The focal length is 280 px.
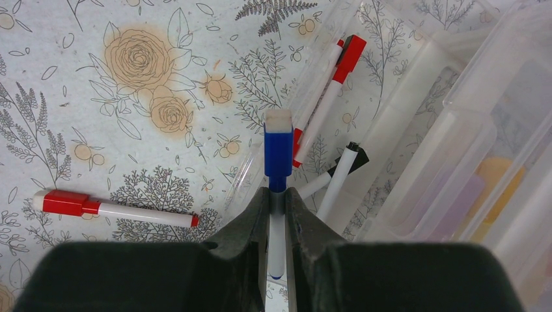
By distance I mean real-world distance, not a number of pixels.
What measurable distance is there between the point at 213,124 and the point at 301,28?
98 mm

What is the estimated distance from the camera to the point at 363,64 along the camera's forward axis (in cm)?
22.7

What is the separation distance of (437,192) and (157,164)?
7.58 inches

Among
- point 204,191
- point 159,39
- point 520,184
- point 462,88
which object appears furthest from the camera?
point 204,191

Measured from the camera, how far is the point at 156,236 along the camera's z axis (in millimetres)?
228

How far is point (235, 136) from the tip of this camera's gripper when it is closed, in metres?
0.09

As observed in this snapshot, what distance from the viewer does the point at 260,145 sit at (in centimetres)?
22.7

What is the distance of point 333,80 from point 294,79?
1.21 inches

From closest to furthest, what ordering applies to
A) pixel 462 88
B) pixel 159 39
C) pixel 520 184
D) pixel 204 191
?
pixel 520 184
pixel 462 88
pixel 159 39
pixel 204 191

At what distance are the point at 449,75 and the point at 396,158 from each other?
0.08 metres

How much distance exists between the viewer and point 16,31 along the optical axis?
0.17 metres

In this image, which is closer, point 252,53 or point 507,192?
point 507,192

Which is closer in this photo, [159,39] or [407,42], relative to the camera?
[159,39]

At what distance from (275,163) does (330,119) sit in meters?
0.12

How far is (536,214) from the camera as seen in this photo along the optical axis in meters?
0.12

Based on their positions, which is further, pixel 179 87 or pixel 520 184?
pixel 179 87

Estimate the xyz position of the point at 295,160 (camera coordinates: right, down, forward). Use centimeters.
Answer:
(1.3, 0.1, 21.7)

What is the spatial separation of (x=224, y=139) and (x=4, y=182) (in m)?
0.15

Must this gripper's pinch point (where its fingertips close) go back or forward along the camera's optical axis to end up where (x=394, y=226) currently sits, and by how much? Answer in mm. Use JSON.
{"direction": "forward", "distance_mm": 22}

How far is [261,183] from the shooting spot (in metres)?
0.23

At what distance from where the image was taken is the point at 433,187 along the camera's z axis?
170 mm

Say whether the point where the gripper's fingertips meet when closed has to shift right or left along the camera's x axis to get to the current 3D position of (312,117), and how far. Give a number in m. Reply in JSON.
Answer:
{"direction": "right", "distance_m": 0.027}

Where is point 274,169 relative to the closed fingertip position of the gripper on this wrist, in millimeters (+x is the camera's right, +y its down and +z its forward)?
(-1, -13, -22)

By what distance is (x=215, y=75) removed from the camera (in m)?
0.21

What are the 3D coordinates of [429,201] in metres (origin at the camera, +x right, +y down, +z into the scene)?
(0.089, 0.025, 0.165)

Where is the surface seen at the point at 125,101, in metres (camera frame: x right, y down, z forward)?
(-0.108, -0.041, 0.198)

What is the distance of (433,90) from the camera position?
0.24 m
